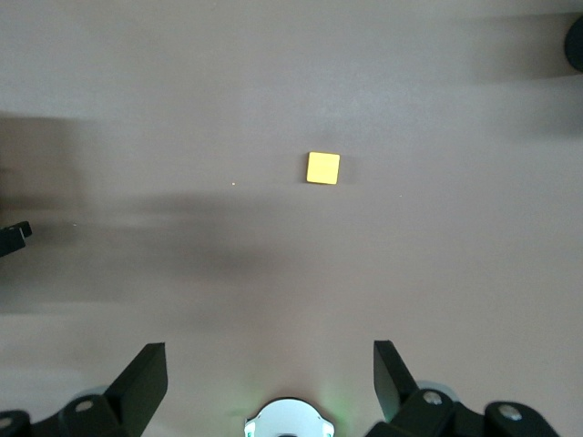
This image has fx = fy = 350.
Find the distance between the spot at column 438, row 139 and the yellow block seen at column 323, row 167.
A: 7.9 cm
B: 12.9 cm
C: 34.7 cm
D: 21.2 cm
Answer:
D
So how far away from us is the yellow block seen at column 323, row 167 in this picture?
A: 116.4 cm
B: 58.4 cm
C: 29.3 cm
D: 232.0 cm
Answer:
B
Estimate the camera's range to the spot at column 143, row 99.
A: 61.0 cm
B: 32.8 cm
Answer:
A
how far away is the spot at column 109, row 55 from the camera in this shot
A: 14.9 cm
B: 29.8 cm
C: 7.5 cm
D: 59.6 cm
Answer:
D
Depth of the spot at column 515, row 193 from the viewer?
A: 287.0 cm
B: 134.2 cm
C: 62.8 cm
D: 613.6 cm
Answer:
C
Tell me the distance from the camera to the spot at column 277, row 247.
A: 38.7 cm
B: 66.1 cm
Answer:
B
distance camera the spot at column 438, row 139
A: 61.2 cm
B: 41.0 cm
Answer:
A
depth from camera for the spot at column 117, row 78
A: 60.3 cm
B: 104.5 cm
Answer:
A
